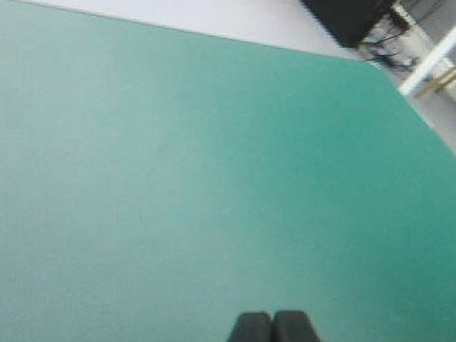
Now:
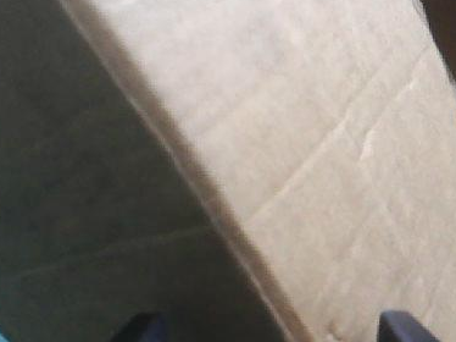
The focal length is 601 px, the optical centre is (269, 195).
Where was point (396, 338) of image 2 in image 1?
on the gripper
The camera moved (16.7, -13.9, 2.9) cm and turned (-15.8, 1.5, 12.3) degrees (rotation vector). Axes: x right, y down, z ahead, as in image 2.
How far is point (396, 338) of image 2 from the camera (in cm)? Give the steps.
Same point in image 1: it moves with the camera, so can't triangulate
Estimated depth ≈ 10.2 cm
